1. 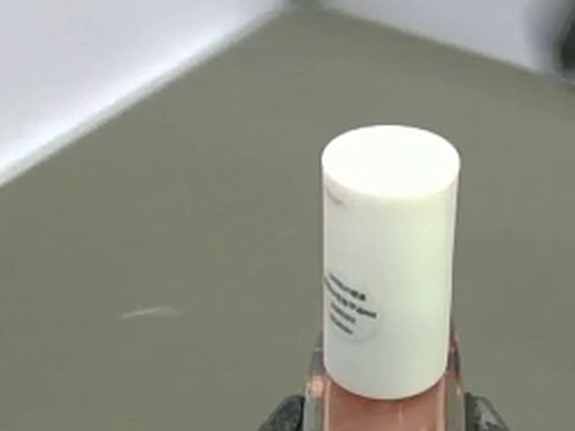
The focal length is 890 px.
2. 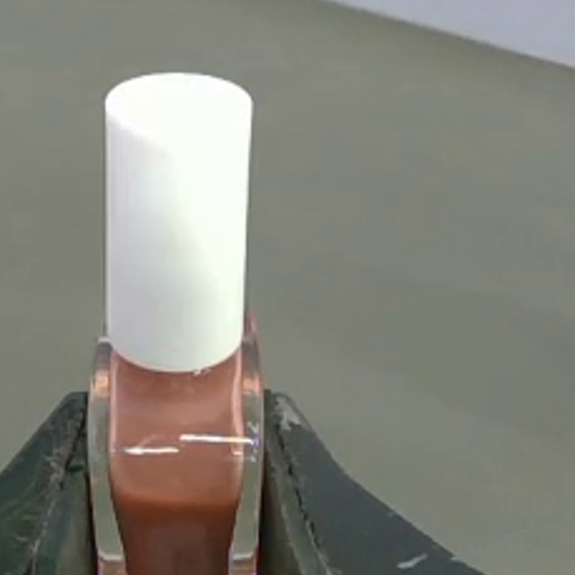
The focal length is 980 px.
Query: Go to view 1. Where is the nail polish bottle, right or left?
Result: right
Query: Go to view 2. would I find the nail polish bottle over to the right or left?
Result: left
